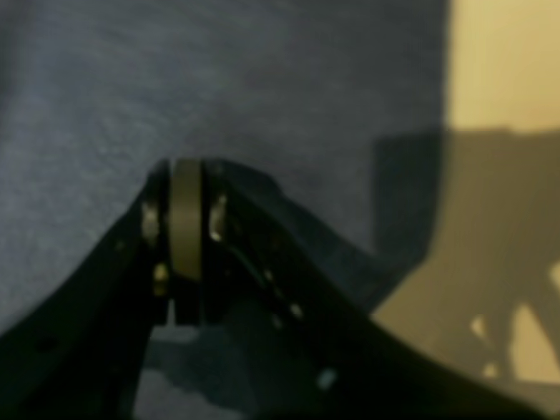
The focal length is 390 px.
[request] depth from camera for the spot at pixel x=387, y=49
A: 24 cm
B: 6 cm
C: 12 cm
[reply] C
[request] Give an estimate of the distance between the spot at pixel x=226, y=0 and the spot at pixel x=277, y=33.
A: 4 cm
B: 2 cm
[reply] B
[request] What's the camera-distance offset of the spot at pixel x=172, y=106 beyond the spot at pixel x=433, y=390?
A: 11 cm
B: 8 cm
[reply] B
